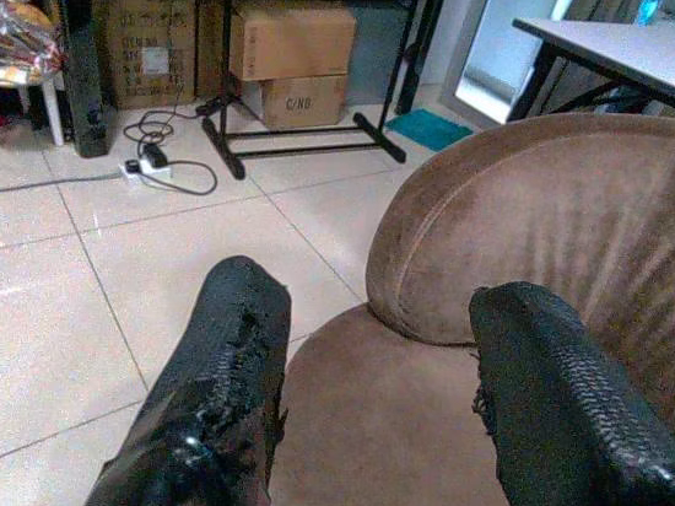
From the camera's point of view, is the surface at 334,265 or the surface at 10,306 farther away?
The surface at 334,265.
Can you tell how far the surface at 592,184 is from the camera?
63.9 cm.
depth of the surface at 86,442
91.2 cm.
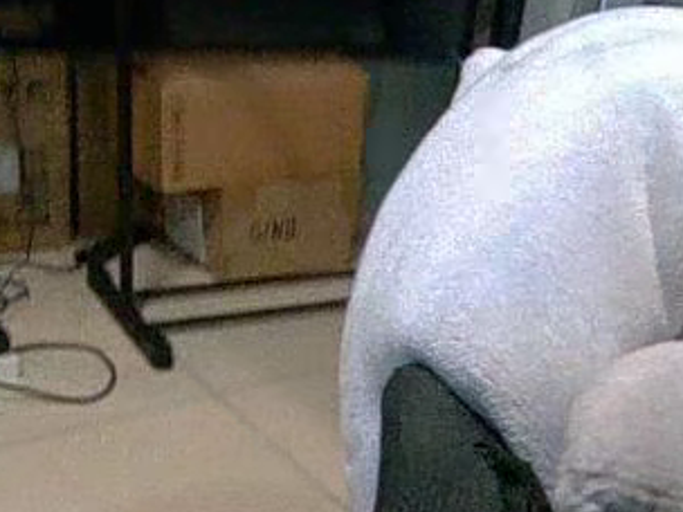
From the camera's point of view, is the surface at 538,452 or the surface at 630,207 farther away?
The surface at 630,207.
Can you tell how far the surface at 517,241 is from the camera?
9.0 cm.
depth of the surface at 650,180
10.9 cm.
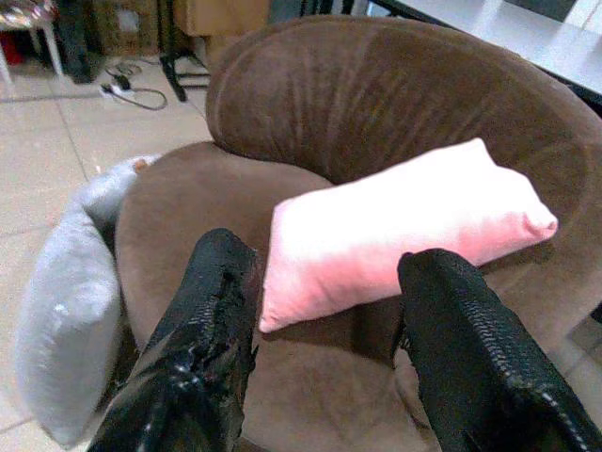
From the camera's point of view, is the surface at 427,88 or the surface at 557,217 farther away?
The surface at 427,88.
Can you tell how far the surface at 299,149 is from the camera?
93.2 cm.
depth of the surface at 329,386
54.3 cm.
